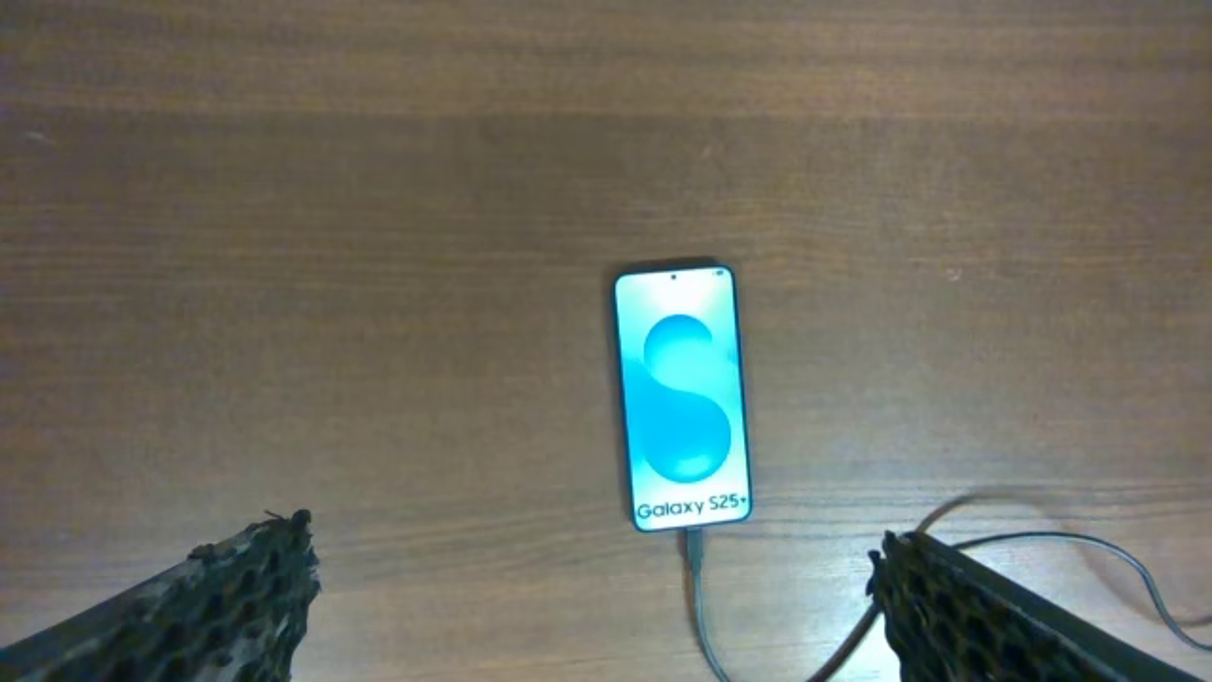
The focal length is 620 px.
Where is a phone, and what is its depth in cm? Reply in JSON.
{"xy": [675, 302], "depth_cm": 37.3}
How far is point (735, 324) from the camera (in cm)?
37.8
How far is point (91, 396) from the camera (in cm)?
34.4
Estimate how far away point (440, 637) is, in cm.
37.0
